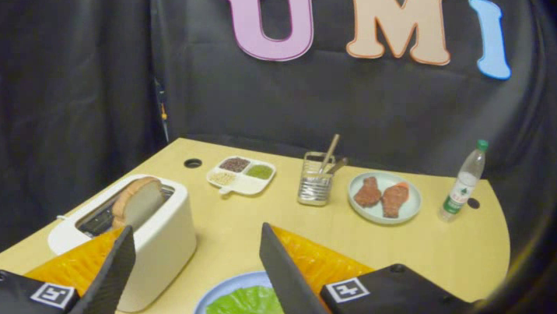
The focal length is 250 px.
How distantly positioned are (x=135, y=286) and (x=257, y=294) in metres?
0.194

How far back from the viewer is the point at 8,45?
298mm

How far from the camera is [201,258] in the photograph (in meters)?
0.453

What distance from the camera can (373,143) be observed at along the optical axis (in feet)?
2.961

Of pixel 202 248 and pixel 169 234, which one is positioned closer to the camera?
pixel 169 234

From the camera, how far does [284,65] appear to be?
0.852m

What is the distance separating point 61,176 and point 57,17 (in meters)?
0.572

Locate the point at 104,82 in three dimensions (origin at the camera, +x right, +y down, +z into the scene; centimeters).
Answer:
(-55.6, -27.8, 65.6)

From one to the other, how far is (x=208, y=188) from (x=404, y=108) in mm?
713

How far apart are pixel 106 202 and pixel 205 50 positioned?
0.789 metres

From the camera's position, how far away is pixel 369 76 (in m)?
0.792

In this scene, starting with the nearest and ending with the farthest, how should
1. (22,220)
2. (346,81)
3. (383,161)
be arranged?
1. (22,220)
2. (346,81)
3. (383,161)

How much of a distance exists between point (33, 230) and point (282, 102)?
3.231 ft

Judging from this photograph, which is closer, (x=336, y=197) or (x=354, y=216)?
(x=354, y=216)

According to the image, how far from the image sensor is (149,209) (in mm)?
310

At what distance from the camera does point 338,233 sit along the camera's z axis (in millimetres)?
551

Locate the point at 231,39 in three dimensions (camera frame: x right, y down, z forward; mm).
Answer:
(-151, -495, 839)

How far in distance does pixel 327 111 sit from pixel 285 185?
14.24 inches

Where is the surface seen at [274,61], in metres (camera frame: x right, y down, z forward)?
(0.003, -0.381, 0.852)

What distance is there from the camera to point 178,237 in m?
0.365

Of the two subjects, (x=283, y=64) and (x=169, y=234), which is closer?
(x=169, y=234)

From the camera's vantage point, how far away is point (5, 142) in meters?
0.366

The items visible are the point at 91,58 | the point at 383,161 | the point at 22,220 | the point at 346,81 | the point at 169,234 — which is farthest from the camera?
the point at 383,161
